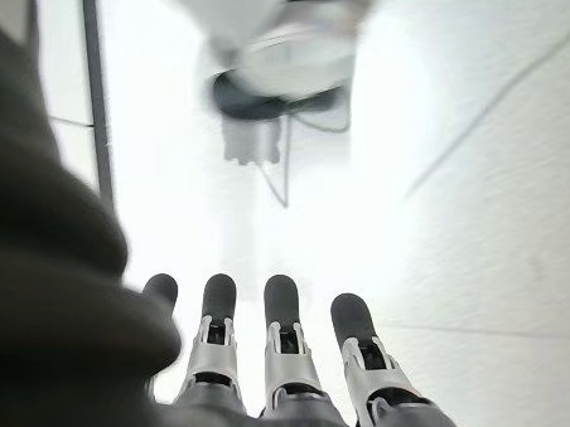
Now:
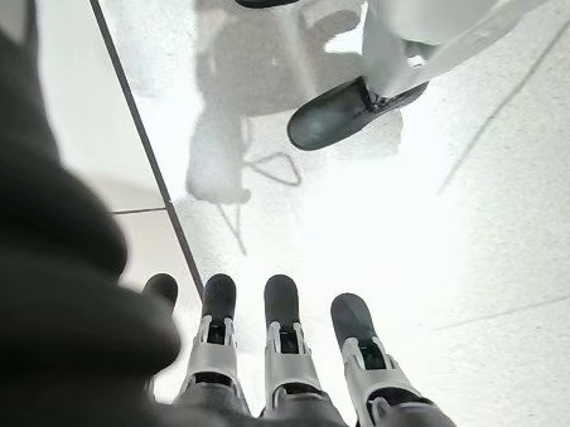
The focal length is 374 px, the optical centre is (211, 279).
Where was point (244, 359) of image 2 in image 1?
hidden
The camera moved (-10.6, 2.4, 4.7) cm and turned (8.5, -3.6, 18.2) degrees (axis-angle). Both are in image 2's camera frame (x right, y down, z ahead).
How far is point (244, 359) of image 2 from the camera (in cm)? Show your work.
In image 1: hidden, so can't triangulate
Depth by eye ≈ 60.5 cm
